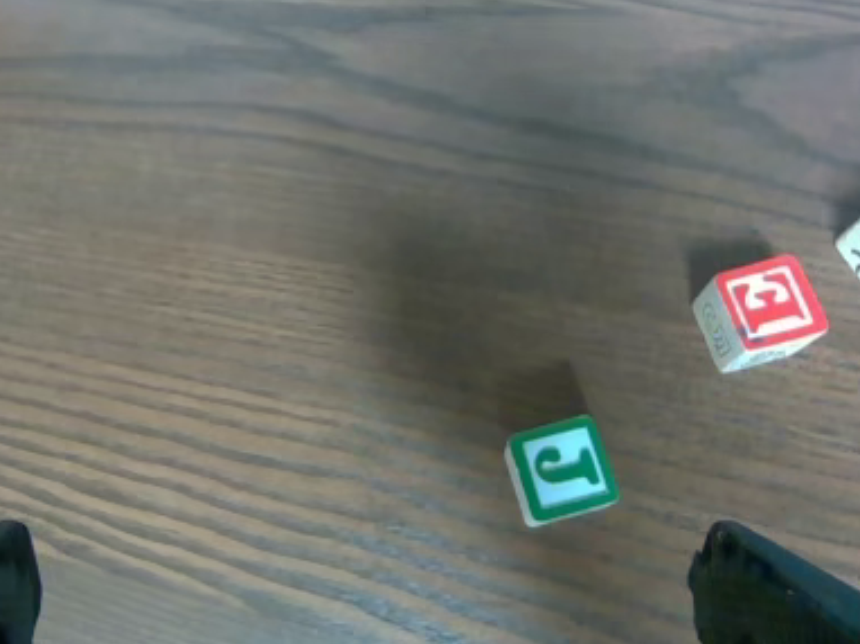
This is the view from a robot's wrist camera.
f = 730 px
1. I need to line up with the green block @ (557, 455). How far sideways?
a: 3 in left
b: 3 in right
b
2. Would the gripper have to move left or right to meet the red-lettered block @ (762, 318)?
a: right
b: left
a
3. what's the forward distance to the red-lettered block @ (762, 318) from the fingertips along the tool axis
a: 12 in
b: 3 in
c: 1 in
d: 6 in
d
